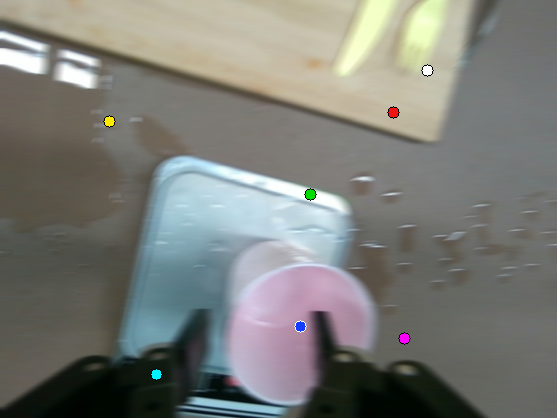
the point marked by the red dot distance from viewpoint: 0.27 m
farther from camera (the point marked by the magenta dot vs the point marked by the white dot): the point marked by the magenta dot
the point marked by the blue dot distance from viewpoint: 0.21 m
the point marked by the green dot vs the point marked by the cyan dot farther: the point marked by the green dot
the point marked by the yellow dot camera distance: 0.24 m
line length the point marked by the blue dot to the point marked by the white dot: 0.22 m
